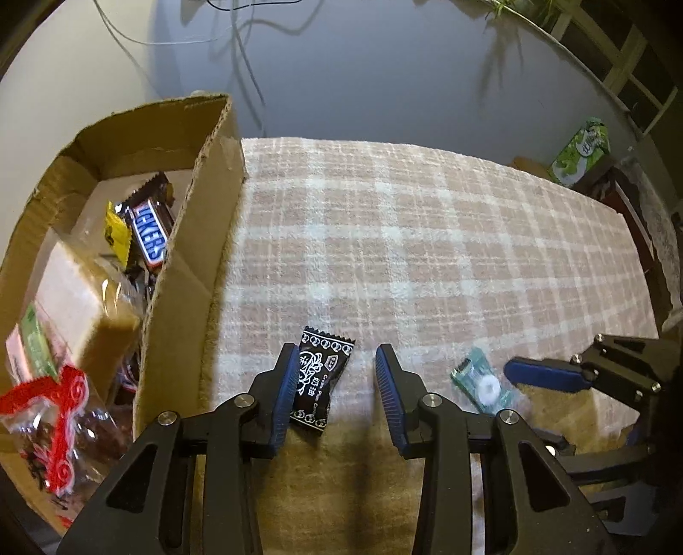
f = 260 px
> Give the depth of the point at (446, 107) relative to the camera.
From the look of it, the point at (446, 107) is 0.501 meters from the camera.
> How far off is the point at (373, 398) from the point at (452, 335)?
A straight line from the point at (452, 335) to the point at (373, 398) would be 0.059 meters long.
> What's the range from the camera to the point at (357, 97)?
The point at (357, 97) has a depth from the camera of 0.484 meters.
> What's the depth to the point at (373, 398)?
Along the camera's viewing axis, the point at (373, 398) is 0.124 meters out.
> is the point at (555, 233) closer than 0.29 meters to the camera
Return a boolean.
true
